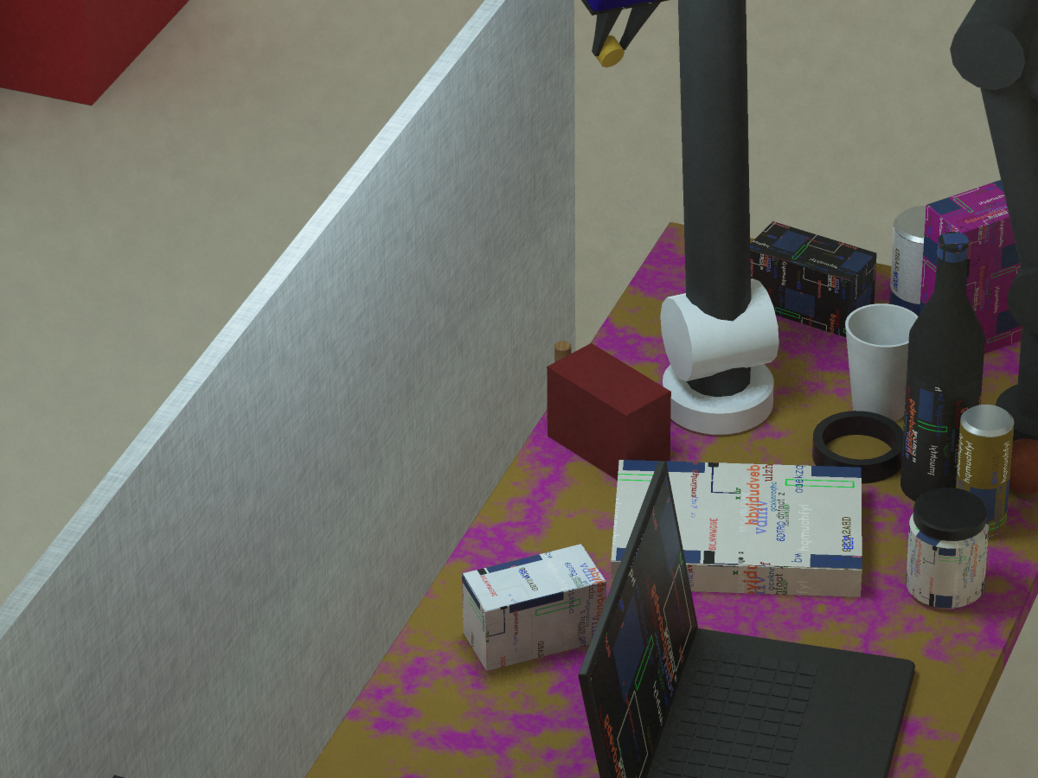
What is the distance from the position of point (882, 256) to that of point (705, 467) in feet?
5.429

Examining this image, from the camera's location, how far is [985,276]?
4062 mm

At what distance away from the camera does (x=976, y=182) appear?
5.660 meters

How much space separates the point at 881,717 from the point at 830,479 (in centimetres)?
34.8

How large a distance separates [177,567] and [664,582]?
466 millimetres

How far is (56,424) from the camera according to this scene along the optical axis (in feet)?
17.012

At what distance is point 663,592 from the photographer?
3609 millimetres

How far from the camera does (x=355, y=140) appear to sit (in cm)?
577.7

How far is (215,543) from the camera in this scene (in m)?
3.566

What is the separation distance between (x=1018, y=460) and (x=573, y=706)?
1.842 ft

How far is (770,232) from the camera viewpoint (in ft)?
13.737

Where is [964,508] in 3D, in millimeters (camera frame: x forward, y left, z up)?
(3734, -435, -117)

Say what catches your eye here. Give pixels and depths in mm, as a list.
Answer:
- can [986,460]: 3797 mm
- box [607,410]: 3906 mm

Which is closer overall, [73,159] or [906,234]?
[906,234]

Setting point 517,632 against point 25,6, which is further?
point 25,6

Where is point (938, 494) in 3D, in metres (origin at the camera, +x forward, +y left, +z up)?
(3.753, -0.412, -0.103)

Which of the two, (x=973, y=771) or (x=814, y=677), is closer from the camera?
(x=814, y=677)

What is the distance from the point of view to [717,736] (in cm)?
359.2
